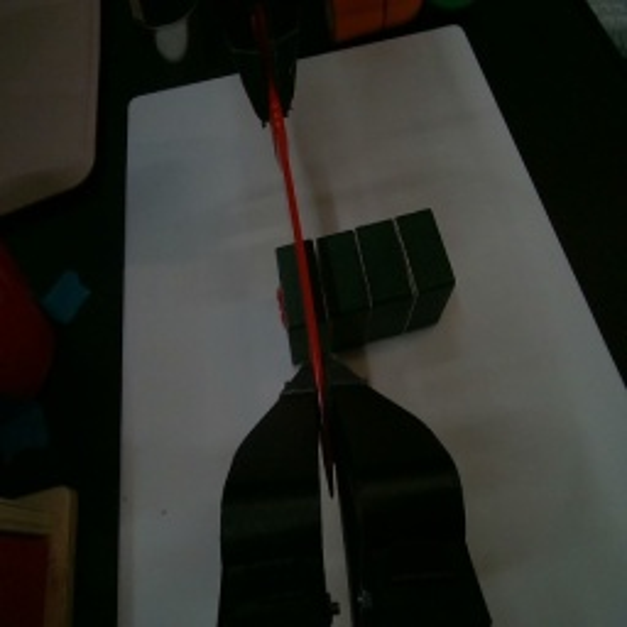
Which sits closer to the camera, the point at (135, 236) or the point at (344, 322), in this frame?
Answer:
the point at (344, 322)
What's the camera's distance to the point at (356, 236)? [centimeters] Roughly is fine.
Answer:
19 centimetres
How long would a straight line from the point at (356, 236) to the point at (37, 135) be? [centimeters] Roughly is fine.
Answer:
27 centimetres
